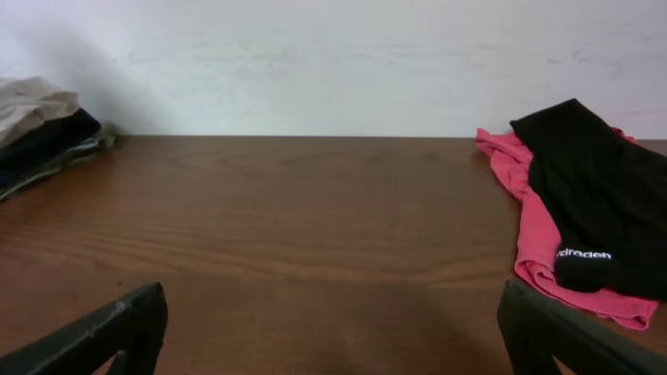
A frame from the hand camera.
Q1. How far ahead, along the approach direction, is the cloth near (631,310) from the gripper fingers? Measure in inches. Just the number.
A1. 5.3

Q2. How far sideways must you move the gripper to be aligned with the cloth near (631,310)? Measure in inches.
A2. right 9.5

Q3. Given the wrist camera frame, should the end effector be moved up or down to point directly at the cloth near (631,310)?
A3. down

